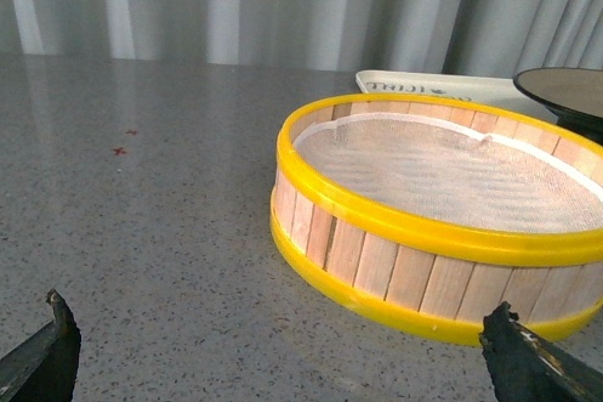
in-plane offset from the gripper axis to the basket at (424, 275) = 8.5 cm right and 6.9 cm down
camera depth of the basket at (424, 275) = 23.7 cm
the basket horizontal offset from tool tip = 8.5 cm right
